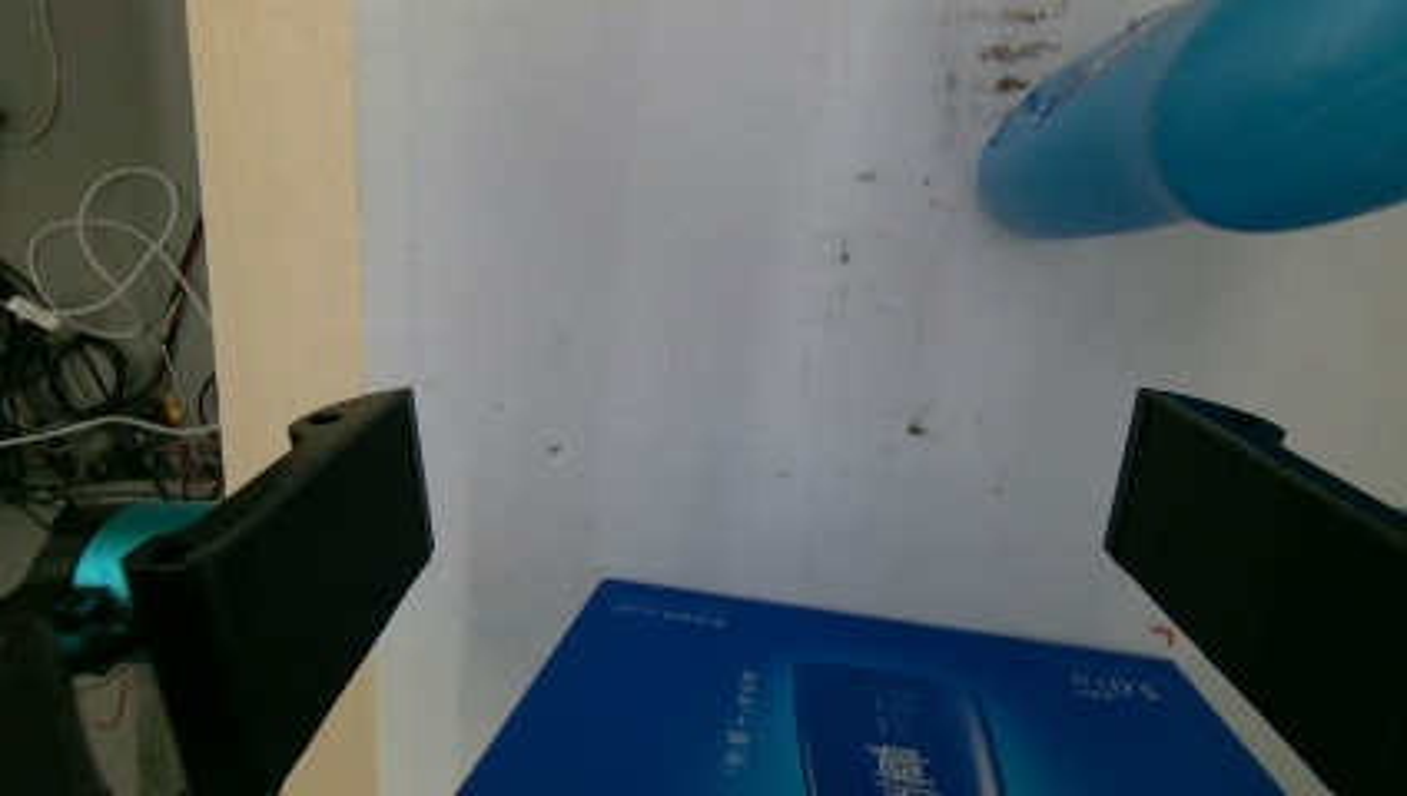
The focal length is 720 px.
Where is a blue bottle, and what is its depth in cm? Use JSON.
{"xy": [1222, 124], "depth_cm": 12.1}
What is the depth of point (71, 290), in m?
1.116
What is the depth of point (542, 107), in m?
0.292
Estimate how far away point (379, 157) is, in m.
0.308
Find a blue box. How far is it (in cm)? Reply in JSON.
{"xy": [711, 694], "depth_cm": 24.7}
